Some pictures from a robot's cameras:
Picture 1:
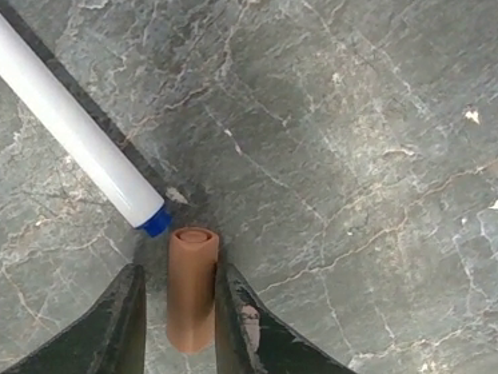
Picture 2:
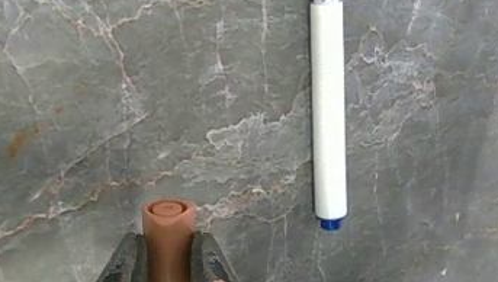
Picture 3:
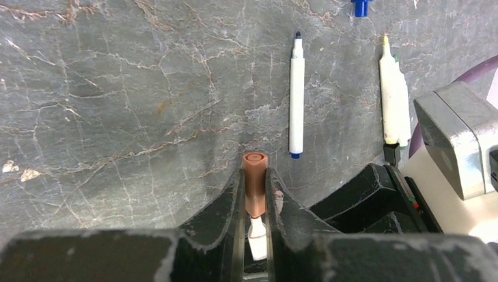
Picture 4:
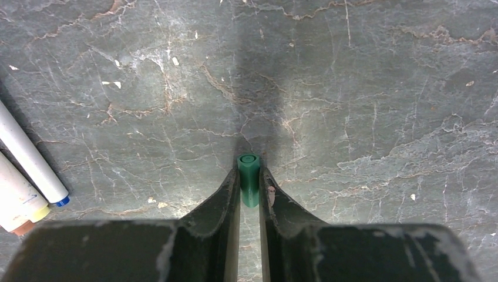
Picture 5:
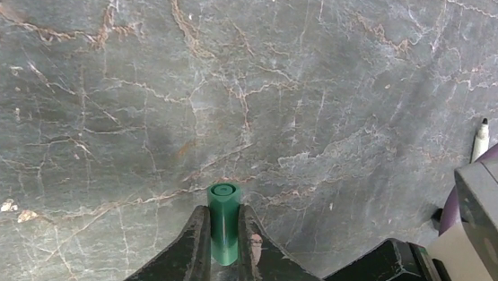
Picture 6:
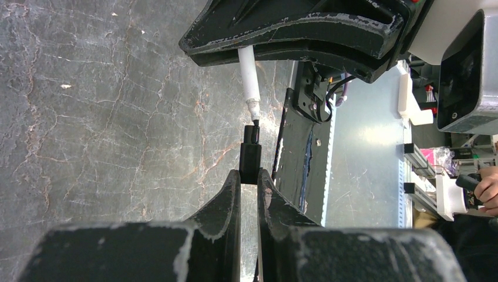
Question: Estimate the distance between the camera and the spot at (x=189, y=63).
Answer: Maybe 25.0 cm.

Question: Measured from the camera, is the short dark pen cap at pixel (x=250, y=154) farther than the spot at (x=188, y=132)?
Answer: no

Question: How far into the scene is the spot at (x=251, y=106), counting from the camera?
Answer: It's roughly 14.6 cm from the lens.

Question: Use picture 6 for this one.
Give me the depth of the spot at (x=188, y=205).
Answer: About 23.4 cm.

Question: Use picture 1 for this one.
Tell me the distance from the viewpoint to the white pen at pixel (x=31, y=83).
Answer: About 12.5 cm from the camera.

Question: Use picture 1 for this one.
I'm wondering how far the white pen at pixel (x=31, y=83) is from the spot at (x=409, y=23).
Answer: About 8.5 cm.

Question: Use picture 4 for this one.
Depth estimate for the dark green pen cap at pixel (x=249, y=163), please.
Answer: It's roughly 13.8 cm from the lens.

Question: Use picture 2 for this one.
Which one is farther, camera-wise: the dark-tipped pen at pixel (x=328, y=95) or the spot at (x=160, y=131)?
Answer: That would be the dark-tipped pen at pixel (x=328, y=95).

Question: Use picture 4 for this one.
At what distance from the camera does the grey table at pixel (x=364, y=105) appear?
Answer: It's about 13.2 cm away.

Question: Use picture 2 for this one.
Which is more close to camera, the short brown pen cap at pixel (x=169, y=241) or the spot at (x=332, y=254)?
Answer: The short brown pen cap at pixel (x=169, y=241) sits closer.

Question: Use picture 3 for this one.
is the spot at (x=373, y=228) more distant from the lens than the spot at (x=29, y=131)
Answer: yes

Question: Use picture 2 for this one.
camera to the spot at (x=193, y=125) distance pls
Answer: Close to 16.9 cm.

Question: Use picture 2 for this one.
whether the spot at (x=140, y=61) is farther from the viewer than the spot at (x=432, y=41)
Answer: no

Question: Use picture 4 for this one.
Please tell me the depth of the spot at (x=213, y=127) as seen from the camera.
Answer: The depth is 13.6 cm.

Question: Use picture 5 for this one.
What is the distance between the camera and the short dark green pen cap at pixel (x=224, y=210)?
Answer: Its depth is about 13.6 cm.

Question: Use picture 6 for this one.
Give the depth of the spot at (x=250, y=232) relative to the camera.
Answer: Its depth is about 10.0 cm.

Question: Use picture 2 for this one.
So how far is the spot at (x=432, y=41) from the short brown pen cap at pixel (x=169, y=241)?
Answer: I'd say 12.9 cm.

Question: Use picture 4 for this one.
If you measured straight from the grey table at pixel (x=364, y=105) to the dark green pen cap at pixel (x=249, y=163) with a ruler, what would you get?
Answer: It comes to 6.8 cm.

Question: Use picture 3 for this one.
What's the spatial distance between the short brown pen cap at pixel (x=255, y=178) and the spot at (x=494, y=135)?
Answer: Best guess: 9.9 cm.

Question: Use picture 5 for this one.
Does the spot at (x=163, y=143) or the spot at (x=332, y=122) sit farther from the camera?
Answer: I'd go with the spot at (x=332, y=122).

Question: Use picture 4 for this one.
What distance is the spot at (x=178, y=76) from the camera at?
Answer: It's about 12.2 cm away.

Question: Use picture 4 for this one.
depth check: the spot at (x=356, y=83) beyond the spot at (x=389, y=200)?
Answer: no

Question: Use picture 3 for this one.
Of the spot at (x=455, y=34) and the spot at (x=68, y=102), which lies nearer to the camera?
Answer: Going with the spot at (x=68, y=102).

